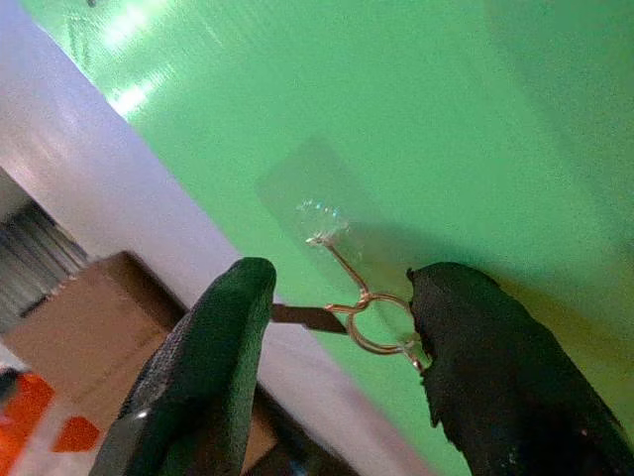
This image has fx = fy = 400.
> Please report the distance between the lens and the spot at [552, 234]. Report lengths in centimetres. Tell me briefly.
The camera sees the spot at [552, 234] at a depth of 7.3 cm.
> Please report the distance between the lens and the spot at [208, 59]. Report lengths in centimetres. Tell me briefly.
The camera sees the spot at [208, 59] at a depth of 9.9 cm.
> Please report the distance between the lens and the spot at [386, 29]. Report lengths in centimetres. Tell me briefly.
The camera sees the spot at [386, 29] at a depth of 6.8 cm.
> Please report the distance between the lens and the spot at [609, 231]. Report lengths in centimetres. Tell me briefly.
The camera sees the spot at [609, 231] at a depth of 6.7 cm.
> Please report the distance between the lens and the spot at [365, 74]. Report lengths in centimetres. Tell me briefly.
The camera sees the spot at [365, 74] at a depth of 7.6 cm.
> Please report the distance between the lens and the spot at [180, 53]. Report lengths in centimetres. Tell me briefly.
The camera sees the spot at [180, 53] at a depth of 10.4 cm.
